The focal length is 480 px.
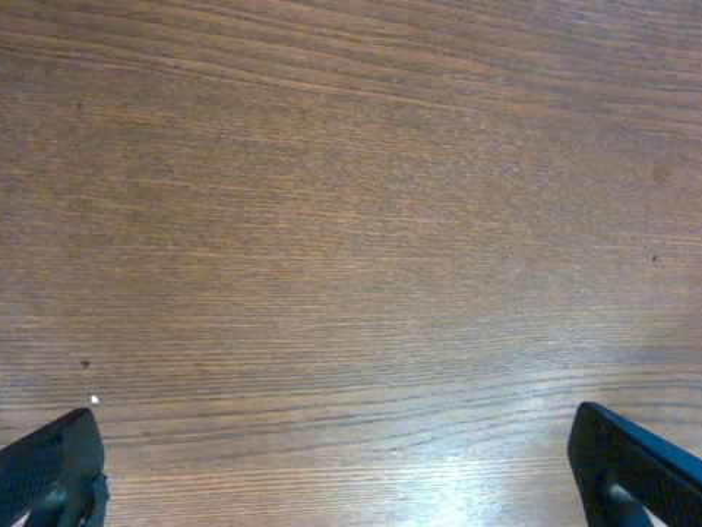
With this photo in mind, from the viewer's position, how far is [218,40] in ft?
0.652

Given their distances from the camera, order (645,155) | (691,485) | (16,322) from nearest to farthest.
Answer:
(691,485)
(16,322)
(645,155)

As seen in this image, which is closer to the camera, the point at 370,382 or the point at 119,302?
the point at 119,302

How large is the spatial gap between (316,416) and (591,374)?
155mm

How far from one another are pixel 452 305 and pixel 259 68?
0.143 metres

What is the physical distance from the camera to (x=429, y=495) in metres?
0.250

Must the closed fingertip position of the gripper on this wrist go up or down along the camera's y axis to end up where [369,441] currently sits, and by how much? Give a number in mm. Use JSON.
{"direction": "down", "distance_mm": 55}

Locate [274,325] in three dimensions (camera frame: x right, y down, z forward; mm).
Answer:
(-35, 29, 219)

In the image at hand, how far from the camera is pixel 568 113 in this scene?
242 millimetres

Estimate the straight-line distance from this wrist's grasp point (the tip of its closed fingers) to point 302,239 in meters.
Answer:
0.132

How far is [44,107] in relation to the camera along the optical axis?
186mm

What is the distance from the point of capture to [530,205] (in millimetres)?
243

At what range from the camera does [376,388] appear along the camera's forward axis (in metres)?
0.235

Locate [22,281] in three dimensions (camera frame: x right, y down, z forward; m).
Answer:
(-0.135, 0.008, 0.191)

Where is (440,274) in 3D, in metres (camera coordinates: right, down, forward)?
(0.044, 0.006, 0.236)

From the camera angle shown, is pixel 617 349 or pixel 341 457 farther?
pixel 617 349

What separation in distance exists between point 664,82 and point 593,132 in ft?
0.166

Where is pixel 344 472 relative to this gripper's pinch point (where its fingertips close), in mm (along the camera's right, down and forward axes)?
(0, 70, 142)

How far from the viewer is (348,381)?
0.231 m

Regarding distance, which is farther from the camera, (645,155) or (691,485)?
(645,155)

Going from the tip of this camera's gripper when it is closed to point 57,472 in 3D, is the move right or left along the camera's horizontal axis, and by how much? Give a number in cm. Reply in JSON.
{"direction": "left", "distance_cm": 4.7}

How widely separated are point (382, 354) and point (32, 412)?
6.17 inches

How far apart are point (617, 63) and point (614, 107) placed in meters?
0.022

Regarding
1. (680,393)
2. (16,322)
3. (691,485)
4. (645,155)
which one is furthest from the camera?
(680,393)

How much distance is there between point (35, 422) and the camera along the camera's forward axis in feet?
0.652

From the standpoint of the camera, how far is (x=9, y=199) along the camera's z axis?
186 mm

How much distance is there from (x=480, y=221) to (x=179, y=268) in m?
0.145
